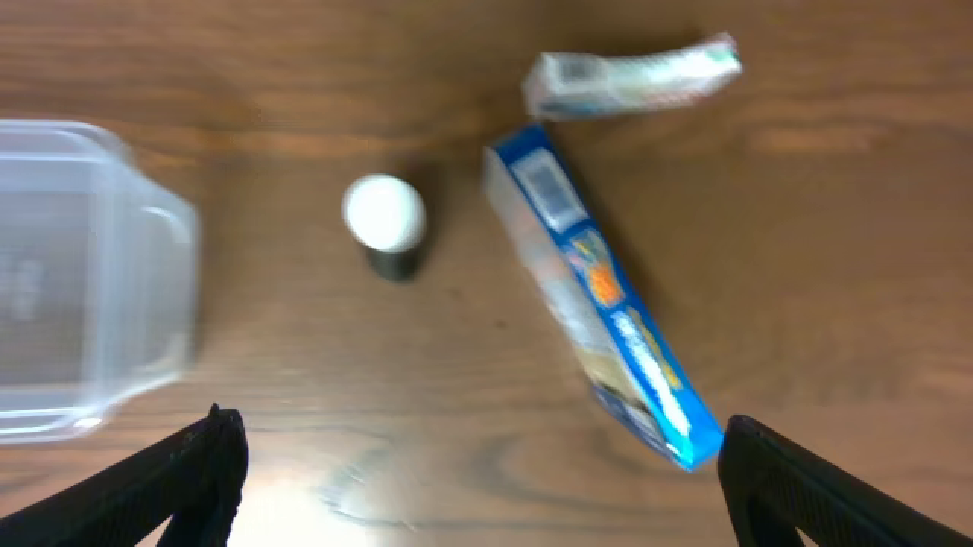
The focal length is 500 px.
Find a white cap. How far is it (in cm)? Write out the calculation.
Location: (383, 210)
Opposite edges: (383, 175), (383, 251)
Size in the image = 251 − 175 = 76 px
Physical size ≈ 3.1 cm
Depth = focal length × physical size ÷ size in the image = 500 × 3.1 ÷ 76 = 20.4 cm
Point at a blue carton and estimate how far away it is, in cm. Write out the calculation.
Location: (643, 389)
Opposite edges: (500, 143), (691, 468)
Size in the image = √((691 − 500)² + (468 − 143)²) = 377 px
Physical size ≈ 16.7 cm
Depth = focal length × physical size ÷ size in the image = 500 × 16.7 ÷ 377 = 22.1 cm
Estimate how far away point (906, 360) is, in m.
0.34
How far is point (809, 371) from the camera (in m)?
0.33
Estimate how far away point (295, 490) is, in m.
0.29
